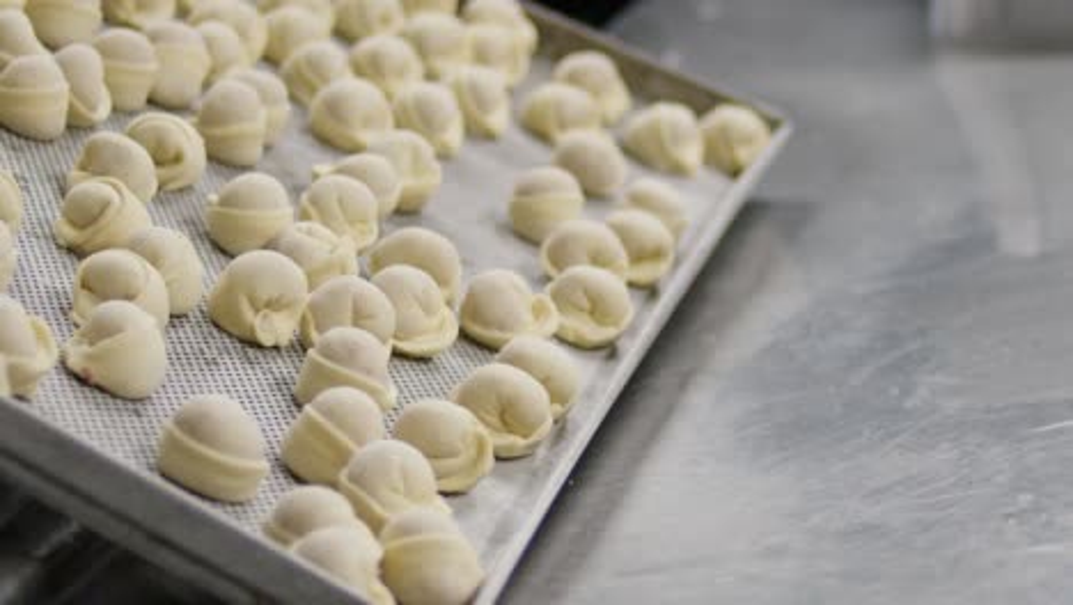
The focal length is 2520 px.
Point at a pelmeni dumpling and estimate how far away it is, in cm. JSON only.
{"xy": [214, 450], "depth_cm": 73.1}
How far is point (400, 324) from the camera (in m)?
0.842
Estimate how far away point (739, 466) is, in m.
0.847
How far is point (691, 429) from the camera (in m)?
0.874
